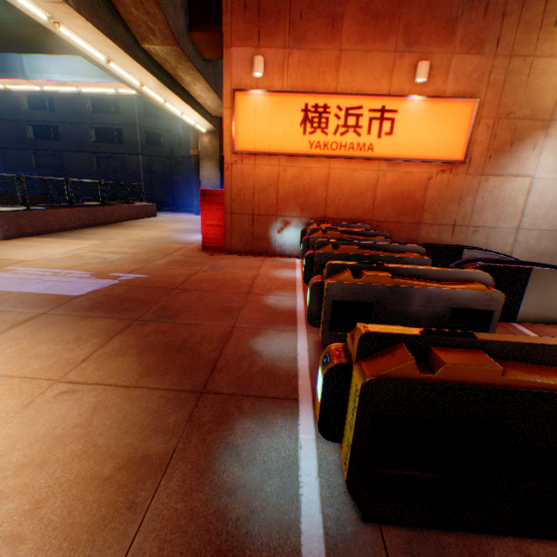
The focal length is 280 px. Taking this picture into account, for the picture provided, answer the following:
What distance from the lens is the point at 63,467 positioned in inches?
79.5

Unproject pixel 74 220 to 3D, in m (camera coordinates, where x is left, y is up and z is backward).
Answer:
(9.18, 2.60, -12.53)

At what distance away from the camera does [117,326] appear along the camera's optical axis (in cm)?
409

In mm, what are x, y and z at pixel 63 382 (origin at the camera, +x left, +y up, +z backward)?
(2225, -1079, -2889)

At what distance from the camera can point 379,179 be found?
8.48 m

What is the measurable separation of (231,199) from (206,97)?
9.79 metres

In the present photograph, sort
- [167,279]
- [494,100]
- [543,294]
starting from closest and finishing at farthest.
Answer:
[543,294]
[167,279]
[494,100]

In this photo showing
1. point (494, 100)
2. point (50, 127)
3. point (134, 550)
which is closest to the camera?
point (134, 550)

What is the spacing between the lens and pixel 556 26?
7199mm

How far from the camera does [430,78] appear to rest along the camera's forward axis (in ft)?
25.2

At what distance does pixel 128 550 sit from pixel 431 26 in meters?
11.1

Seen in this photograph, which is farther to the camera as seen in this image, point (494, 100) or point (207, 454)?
point (494, 100)

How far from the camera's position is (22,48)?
12.4 meters

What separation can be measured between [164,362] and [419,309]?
3.04 metres

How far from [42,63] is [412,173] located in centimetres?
2128

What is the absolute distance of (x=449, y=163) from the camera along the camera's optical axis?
8070 mm

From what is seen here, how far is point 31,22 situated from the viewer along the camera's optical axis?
1083cm

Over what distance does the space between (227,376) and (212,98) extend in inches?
653

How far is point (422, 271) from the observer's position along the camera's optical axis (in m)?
3.26

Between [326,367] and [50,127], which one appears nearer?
[326,367]

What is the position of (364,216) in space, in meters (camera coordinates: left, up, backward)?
(-2.71, 1.97, -8.80)

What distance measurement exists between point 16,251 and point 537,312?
12.7 meters
